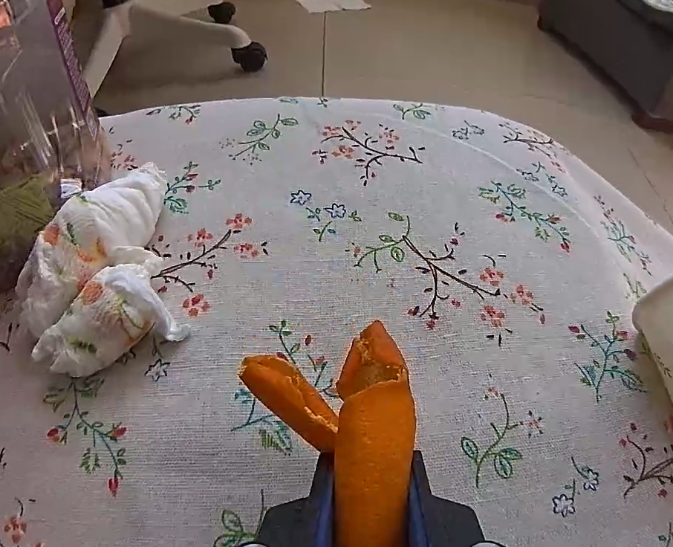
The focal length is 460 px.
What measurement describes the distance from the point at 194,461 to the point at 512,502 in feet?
0.352

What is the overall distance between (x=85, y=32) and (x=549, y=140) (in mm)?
878

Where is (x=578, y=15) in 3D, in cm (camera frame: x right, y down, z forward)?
(58.8, -69.9, 92.7)

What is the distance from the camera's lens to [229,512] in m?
0.127

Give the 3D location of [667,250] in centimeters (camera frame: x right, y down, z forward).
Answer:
(21.4, -2.5, 24.4)

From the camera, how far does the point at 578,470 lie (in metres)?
0.135

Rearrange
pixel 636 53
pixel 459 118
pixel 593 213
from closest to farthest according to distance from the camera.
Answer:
pixel 593 213, pixel 459 118, pixel 636 53

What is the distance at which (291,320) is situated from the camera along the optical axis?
0.557ft

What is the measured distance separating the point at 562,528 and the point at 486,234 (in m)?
0.129

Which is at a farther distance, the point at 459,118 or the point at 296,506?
the point at 459,118

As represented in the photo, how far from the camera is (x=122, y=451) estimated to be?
0.136 metres

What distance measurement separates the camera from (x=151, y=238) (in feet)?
0.638

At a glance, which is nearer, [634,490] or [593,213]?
[634,490]

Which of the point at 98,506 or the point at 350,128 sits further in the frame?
the point at 350,128

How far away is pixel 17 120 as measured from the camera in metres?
0.142

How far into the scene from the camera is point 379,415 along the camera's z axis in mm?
104

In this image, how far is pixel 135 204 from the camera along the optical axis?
0.182m

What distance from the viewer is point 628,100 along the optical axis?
880 mm

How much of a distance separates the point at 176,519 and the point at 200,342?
0.064 metres

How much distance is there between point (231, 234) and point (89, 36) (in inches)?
32.13

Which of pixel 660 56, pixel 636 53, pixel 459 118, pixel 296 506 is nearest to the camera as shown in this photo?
pixel 296 506

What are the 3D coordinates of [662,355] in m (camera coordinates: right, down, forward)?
(0.122, 0.026, 0.138)

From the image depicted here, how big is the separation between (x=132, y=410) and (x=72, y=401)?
28 mm
